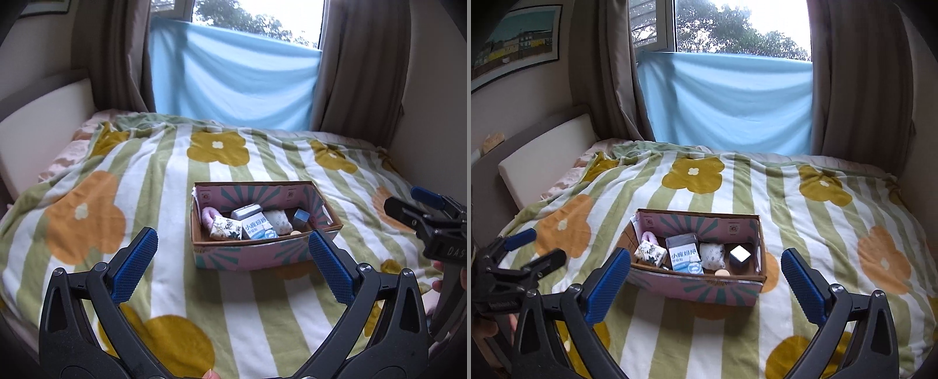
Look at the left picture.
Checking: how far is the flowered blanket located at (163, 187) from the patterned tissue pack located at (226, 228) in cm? ~23.3 cm
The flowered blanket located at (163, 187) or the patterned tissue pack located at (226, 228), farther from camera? the flowered blanket
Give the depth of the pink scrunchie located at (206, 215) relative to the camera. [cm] ~40.3 cm
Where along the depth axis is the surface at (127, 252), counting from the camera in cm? ~8.3 cm
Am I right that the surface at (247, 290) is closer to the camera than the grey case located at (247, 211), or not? yes
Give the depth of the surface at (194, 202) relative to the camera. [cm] ~37.8 cm
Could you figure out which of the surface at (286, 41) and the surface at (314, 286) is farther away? the surface at (286, 41)
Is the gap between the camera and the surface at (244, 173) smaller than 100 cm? yes
